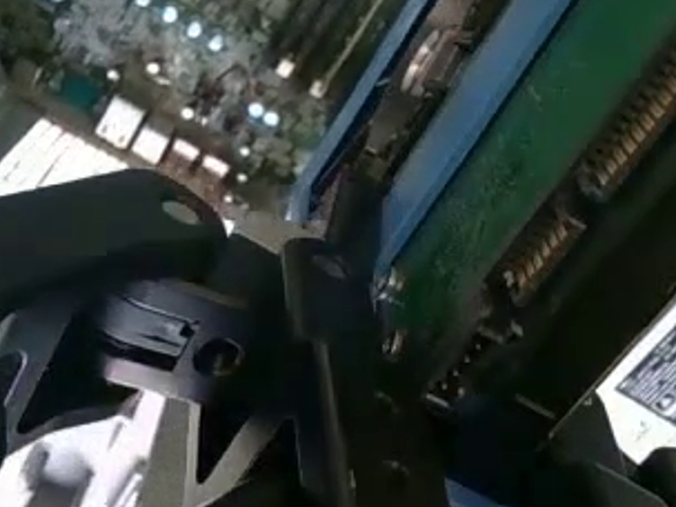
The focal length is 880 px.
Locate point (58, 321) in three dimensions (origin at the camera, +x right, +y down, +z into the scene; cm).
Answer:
(-3.1, 0.8, 10.0)

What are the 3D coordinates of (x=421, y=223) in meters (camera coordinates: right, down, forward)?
(0.013, -0.005, 0.136)

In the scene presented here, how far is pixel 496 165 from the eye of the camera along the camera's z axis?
4.85 inches

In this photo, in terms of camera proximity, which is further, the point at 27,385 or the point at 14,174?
the point at 14,174

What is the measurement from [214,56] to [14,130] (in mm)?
111

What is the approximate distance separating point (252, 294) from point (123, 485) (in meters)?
0.577

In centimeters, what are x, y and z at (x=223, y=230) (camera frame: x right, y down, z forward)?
(-1.5, -0.3, 12.0)

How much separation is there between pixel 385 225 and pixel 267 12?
1.156 ft

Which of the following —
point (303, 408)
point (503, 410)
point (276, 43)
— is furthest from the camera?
point (276, 43)

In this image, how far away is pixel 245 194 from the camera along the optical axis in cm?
50.6

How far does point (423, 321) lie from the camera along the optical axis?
12.4cm

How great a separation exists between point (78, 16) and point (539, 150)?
411mm

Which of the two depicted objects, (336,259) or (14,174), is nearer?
(336,259)

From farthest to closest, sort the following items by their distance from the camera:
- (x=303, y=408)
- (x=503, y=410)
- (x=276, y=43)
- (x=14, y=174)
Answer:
(x=276, y=43) → (x=14, y=174) → (x=503, y=410) → (x=303, y=408)

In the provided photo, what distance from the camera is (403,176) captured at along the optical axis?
149 millimetres

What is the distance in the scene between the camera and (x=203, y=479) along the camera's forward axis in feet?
0.368

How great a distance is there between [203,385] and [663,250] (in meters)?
0.060

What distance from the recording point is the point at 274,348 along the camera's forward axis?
111mm

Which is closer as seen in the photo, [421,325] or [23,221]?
[23,221]

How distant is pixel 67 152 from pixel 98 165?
16mm

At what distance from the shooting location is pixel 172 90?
0.492m

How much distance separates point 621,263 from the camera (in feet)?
0.355

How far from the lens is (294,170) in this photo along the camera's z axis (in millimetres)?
515
